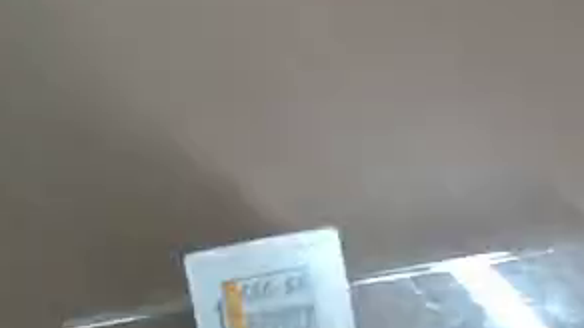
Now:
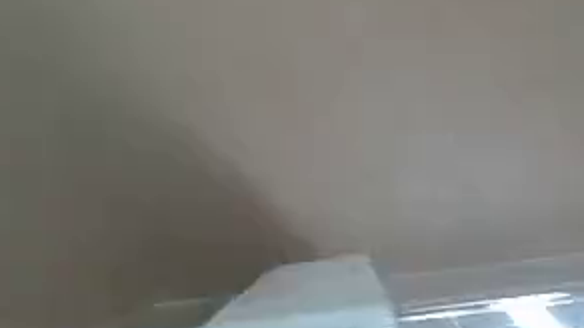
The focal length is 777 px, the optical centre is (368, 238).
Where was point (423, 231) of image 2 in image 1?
[387, 215]
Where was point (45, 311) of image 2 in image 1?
[44, 306]
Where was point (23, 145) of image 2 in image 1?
[17, 155]
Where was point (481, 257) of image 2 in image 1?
[441, 236]
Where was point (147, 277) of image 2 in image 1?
[136, 270]
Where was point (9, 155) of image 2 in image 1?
[4, 165]
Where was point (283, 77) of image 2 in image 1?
[252, 82]
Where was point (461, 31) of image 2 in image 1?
[411, 32]
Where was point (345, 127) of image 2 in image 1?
[310, 124]
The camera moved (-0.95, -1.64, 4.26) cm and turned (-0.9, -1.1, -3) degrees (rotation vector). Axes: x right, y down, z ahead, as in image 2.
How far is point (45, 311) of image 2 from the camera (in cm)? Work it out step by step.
Match in image 1: (44, 306)
Lens distortion: small
Without the rotation = (44, 306) rotated by (0.9, 1.1, 3) degrees = (59, 277)
Shift in y = 277 - 311 = -34 px
Pixels from centre = 277 - 238 = 39 px
Depth = (focal length * move down - pixels from centre * move ahead) / shift = (777 * (-1.64) - 39 * 4.26) / (-34) = (-1274.28 - 166.14) / (-34) = -1440.42 / (-34) = 42.4 cm
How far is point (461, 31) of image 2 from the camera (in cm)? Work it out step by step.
Match in image 1: (411, 32)
Lens distortion: small
Without the rotation = (411, 32) rotated by (0.9, 1.1, 3) degrees = (437, 22)
Shift in x = 437 - 461 = -24 px
Pixels from centre = 437 - 368 = 69 px
Depth = (focal length * move right - pixels from centre * move ahead) / shift = (777 * (-0.95) - 69 * 4.26) / (-24) = (-738.15 - 293.94) / (-24) = -1032.09 / (-24) = 43.0 cm
